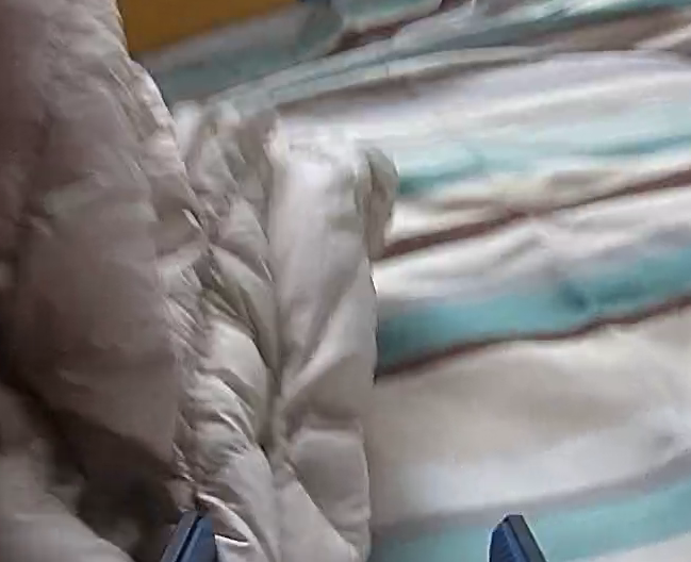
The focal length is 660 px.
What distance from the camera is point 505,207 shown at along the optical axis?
0.329 meters

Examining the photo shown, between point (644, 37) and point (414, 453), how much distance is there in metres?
0.629

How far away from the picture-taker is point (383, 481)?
0.207 metres

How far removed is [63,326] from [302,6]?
0.966m

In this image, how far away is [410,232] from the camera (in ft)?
1.086

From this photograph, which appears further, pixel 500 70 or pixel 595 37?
pixel 595 37

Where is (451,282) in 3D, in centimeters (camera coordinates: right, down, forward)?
(4.7, 0.0, 29.0)

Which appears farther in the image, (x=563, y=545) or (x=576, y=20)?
(x=576, y=20)

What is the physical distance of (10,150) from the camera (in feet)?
0.435

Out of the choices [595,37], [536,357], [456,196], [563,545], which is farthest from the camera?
[595,37]

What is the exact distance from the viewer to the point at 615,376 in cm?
21.9

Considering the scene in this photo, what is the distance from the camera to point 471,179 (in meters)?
0.359

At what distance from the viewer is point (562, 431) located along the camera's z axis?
0.671 ft

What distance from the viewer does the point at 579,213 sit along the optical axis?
0.311 m

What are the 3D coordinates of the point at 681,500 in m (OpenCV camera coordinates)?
(0.098, 0.061, 0.165)

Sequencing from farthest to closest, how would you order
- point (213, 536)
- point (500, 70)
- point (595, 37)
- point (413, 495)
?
point (595, 37) > point (500, 70) > point (413, 495) > point (213, 536)

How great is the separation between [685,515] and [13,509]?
0.171m

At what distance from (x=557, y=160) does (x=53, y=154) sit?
0.290m

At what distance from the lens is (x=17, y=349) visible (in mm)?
128

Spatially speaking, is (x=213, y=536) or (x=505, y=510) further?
(x=505, y=510)

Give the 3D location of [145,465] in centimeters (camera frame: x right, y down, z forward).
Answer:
(-4.1, 3.7, 12.7)

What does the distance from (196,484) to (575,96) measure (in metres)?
0.387

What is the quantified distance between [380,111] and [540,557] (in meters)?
0.403
